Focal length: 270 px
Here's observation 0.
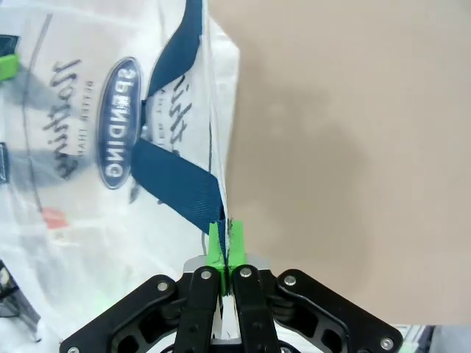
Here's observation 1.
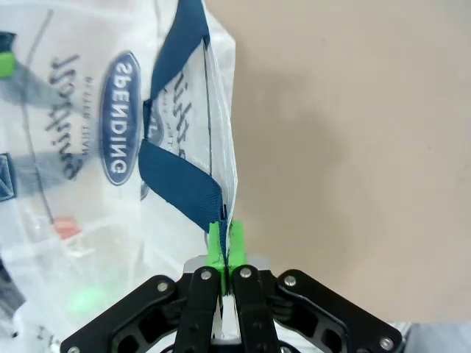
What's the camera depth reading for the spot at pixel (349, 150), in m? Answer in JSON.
{"estimate_m": 0.325}

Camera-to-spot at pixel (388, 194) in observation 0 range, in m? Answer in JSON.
{"estimate_m": 0.345}

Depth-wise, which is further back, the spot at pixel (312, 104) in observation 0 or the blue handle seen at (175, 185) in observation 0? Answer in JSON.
{"estimate": "spot at pixel (312, 104) in observation 0"}

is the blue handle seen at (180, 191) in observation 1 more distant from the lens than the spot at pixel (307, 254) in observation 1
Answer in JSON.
{"estimate": false}

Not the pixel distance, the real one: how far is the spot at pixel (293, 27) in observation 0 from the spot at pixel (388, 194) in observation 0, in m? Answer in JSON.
{"estimate_m": 0.275}

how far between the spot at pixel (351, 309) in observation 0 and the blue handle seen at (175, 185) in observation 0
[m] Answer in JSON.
{"estimate_m": 0.140}

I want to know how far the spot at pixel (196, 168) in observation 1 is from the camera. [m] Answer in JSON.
{"estimate_m": 0.164}

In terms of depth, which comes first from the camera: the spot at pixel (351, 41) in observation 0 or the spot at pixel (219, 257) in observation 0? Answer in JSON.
{"estimate": "spot at pixel (219, 257) in observation 0"}

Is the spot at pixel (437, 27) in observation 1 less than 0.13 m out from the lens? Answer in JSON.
{"estimate": false}

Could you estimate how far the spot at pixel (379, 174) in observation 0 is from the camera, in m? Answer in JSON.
{"estimate_m": 0.343}

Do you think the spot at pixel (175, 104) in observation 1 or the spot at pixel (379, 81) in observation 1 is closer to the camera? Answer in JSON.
{"estimate": "spot at pixel (175, 104) in observation 1"}

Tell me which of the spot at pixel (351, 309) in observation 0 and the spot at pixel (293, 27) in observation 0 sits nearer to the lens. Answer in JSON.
{"estimate": "spot at pixel (351, 309) in observation 0"}

